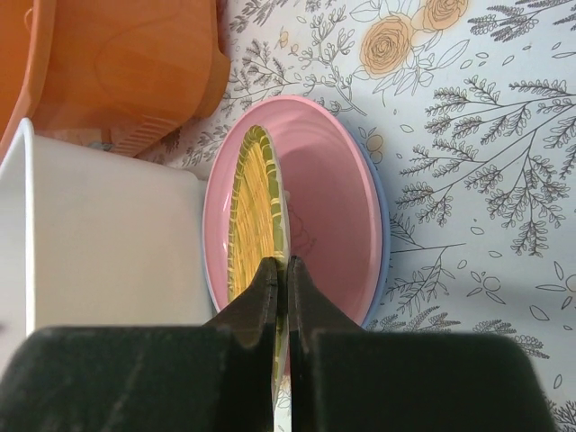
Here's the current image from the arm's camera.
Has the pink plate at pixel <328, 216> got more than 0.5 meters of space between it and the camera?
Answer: no
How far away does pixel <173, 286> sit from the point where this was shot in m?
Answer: 0.310 meters from the camera.
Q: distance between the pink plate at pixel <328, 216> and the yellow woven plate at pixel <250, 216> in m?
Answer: Best guess: 0.060 meters.
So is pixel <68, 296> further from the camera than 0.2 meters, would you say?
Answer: yes
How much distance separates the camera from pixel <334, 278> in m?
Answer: It's roughly 0.241 meters from the lens.
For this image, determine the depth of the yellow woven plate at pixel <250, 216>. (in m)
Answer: 0.213 meters.
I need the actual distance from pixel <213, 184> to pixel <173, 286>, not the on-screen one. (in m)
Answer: Straight line: 0.098 meters.
